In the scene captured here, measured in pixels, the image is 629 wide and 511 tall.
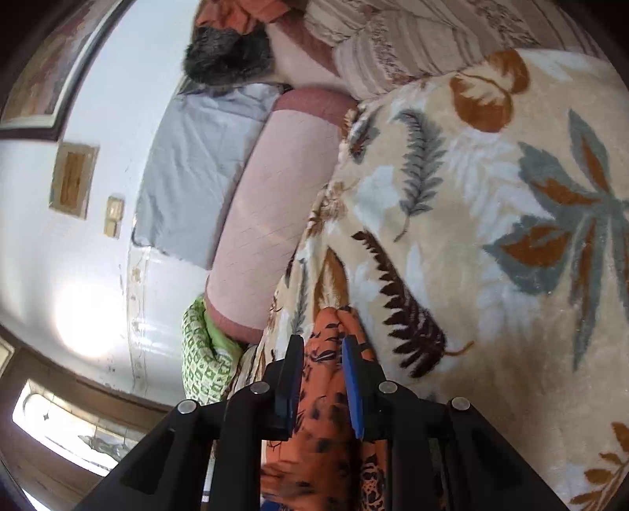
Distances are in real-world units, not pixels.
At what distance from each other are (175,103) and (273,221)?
21.36 inches

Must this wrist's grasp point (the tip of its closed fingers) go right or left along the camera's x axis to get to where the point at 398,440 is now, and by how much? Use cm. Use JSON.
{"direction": "right", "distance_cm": 2.0}

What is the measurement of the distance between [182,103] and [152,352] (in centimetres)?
112.9

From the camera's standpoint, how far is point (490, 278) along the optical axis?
0.393ft

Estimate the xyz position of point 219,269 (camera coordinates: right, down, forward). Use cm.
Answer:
(-28.6, -2.1, 66.7)

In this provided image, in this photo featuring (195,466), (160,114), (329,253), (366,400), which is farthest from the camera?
(160,114)

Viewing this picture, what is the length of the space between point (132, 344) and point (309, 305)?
1131 millimetres

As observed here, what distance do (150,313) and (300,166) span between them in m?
0.917

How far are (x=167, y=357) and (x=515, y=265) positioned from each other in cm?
134.1

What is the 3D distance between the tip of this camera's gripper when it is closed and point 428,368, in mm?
93

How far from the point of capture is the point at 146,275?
2.722ft

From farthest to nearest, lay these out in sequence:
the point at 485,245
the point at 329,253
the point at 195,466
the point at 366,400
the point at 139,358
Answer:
1. the point at 139,358
2. the point at 329,253
3. the point at 485,245
4. the point at 366,400
5. the point at 195,466

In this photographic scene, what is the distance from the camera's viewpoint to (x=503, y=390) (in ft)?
0.302

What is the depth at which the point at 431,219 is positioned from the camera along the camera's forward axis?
18.5 centimetres

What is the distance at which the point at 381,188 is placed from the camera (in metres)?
0.285

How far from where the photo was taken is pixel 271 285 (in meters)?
0.634

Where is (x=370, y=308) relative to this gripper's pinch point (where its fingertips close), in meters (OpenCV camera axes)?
(0.057, -0.002, 0.130)

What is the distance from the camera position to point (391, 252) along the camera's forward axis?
0.225 m

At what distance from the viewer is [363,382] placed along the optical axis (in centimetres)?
7.9

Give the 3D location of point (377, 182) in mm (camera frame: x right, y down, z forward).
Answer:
(79, -124, 297)

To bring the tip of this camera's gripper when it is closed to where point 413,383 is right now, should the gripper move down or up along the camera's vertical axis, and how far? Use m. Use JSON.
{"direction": "down", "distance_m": 0.047}

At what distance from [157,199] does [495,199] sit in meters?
0.848

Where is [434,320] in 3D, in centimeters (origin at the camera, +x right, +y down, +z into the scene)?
(8.6, 3.3, 16.2)

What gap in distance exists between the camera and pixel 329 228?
41.5 cm

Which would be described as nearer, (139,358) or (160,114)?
(160,114)

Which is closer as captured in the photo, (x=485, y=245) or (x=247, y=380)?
(x=485, y=245)

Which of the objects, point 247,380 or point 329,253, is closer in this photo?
point 329,253
